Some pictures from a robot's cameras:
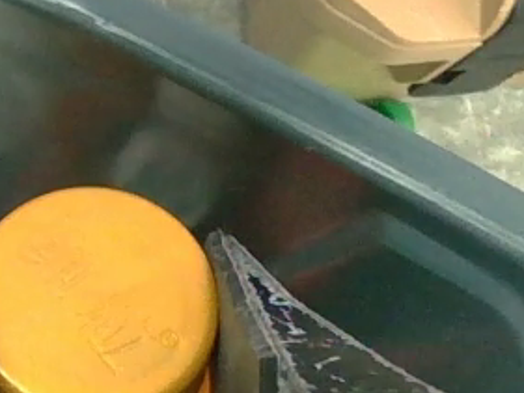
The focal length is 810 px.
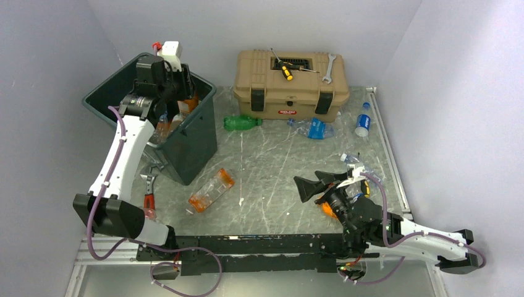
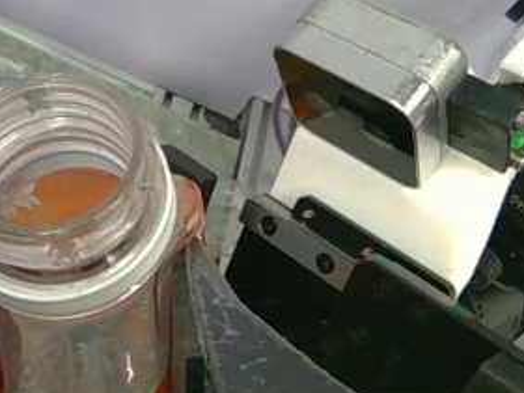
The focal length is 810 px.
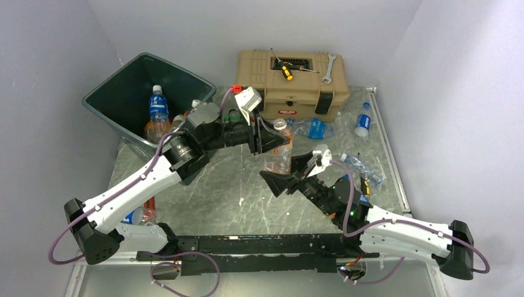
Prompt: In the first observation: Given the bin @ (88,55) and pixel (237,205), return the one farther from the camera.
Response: pixel (237,205)

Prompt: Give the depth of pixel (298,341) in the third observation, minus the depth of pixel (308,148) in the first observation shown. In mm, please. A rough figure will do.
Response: 102

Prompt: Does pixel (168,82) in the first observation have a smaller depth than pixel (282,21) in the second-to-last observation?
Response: yes

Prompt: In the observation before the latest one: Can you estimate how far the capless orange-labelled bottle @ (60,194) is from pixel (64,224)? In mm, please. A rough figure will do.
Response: 11

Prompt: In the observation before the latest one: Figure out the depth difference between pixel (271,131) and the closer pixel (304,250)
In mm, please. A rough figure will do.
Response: 555

